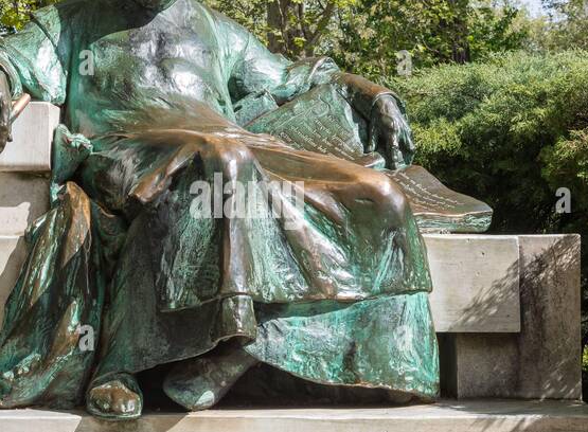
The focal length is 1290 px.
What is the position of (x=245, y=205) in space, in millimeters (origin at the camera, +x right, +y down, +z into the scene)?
(-169, -34, 4445)

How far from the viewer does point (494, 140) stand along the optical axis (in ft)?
25.0

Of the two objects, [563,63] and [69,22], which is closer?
[69,22]

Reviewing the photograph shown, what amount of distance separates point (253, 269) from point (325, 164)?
62cm

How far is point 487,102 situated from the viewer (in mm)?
7772

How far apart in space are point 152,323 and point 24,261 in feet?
2.04

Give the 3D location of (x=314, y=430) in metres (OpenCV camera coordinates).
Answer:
(0.07, 0.74, 4.44)

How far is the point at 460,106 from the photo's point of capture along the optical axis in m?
8.26

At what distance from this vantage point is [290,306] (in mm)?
4589

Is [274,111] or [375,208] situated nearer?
[375,208]

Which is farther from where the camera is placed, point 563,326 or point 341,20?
point 341,20

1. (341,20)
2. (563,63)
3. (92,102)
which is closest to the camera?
(92,102)

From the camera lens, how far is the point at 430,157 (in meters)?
7.88

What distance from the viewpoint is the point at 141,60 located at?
208 inches

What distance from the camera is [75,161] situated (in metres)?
4.95

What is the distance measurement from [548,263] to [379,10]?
9.00m

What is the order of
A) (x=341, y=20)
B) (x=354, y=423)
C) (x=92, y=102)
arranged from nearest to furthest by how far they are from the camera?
(x=354, y=423), (x=92, y=102), (x=341, y=20)

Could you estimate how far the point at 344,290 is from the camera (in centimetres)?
456

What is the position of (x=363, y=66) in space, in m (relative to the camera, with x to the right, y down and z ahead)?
(0.73, -1.57, 13.54)

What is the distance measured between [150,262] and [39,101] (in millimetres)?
1070

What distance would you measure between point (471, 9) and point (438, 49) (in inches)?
33.6

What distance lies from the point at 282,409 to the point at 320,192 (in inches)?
31.3

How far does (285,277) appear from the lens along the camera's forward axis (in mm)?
4529
